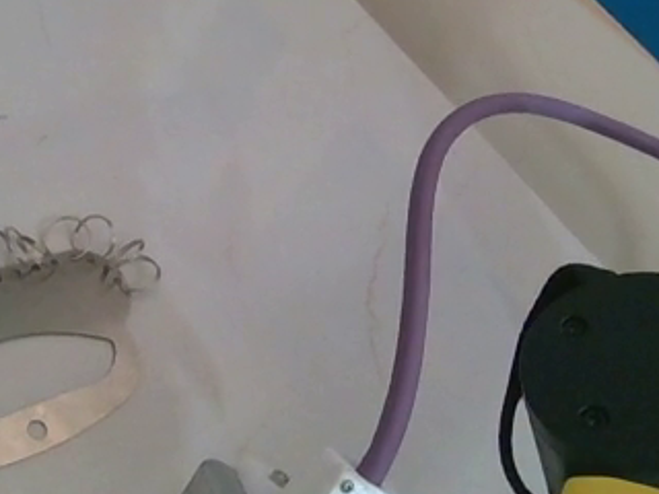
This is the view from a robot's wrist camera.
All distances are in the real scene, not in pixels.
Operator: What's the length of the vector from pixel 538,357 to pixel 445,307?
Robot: They're about 12.8 inches apart.
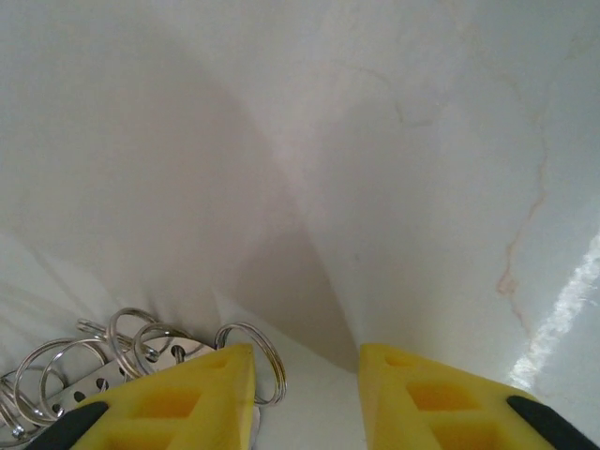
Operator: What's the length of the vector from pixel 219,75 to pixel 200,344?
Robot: They're about 2.8 inches apart.
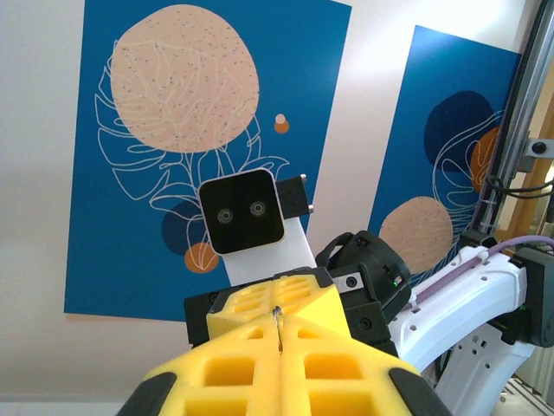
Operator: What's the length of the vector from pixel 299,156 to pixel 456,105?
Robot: They're about 12.8 inches apart.
